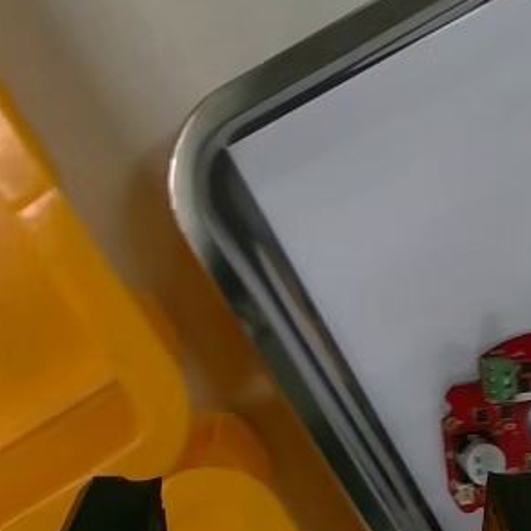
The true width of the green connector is 0.6 inches.
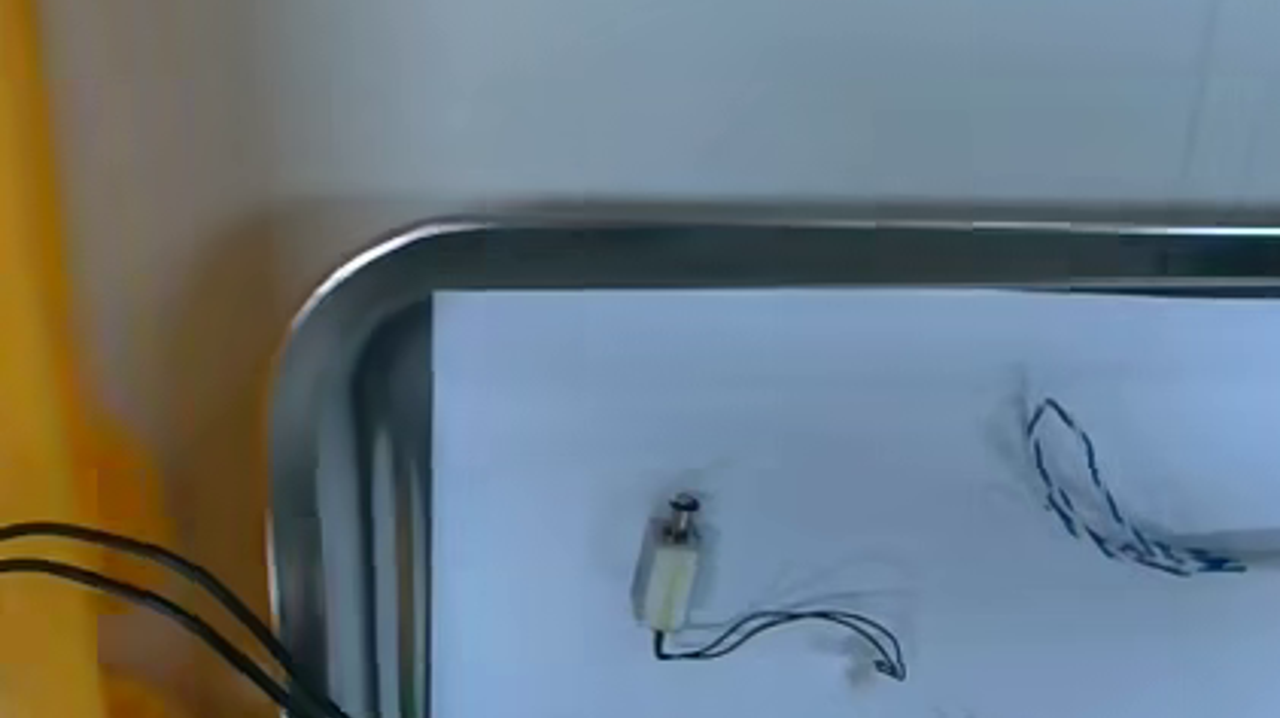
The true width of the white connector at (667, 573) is 0.5 inches.
